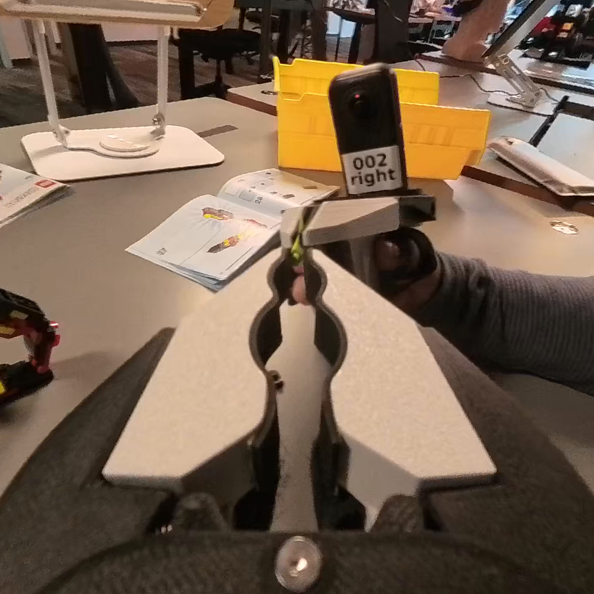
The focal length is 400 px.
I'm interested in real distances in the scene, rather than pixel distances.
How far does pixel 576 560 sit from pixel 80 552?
6.8 centimetres

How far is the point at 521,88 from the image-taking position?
42.04 inches

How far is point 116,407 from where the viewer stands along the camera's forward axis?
0.076 metres

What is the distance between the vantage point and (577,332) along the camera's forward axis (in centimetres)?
27.6

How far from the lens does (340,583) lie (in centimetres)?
4.9

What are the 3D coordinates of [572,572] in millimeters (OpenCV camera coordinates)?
(37, 37, 53)

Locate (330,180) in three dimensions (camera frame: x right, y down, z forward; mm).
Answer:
(47, -161, 545)

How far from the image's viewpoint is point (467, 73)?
143.5cm

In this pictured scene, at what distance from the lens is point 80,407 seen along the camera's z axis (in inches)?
3.02

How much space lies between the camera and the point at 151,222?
40.5cm

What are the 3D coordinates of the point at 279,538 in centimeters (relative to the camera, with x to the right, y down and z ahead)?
(-0.2, 3.2, 5.3)

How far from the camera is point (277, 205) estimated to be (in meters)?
0.438

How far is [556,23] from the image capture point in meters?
2.059
